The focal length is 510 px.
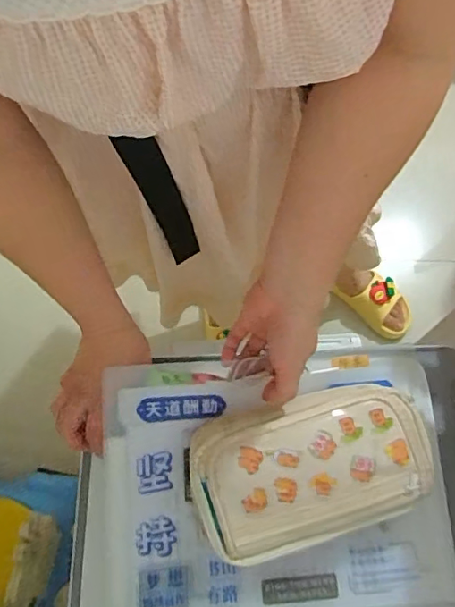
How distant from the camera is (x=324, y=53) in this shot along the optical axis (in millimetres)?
252

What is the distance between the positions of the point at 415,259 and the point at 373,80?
1.602 meters

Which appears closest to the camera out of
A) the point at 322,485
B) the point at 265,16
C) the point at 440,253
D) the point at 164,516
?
the point at 265,16

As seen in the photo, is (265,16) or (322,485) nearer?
(265,16)

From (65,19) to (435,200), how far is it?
1677 millimetres

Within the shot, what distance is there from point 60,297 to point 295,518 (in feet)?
0.925

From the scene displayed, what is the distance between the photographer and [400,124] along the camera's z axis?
0.304 meters

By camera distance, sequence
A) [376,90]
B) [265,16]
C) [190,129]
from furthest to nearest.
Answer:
[190,129] > [376,90] > [265,16]

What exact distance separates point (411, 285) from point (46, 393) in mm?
1244

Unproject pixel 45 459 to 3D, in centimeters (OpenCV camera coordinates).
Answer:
(-42.8, 36.7, 126.8)

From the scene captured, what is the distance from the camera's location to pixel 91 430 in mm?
510

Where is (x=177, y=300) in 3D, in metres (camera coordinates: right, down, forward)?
(-0.073, -0.005, 0.763)

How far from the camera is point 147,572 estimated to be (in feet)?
1.642

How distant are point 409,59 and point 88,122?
0.192 m

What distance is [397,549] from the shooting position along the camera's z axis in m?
0.489

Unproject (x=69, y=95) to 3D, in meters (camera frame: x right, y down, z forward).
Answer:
(-0.087, -0.115, 0.278)

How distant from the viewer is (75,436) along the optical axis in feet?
1.712

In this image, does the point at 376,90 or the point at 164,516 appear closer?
the point at 376,90

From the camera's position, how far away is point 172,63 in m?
0.258

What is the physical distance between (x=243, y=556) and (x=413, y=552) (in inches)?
6.41

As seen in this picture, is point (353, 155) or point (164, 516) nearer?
point (353, 155)

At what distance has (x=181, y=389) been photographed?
1.645 feet

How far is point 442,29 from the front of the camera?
0.879 feet
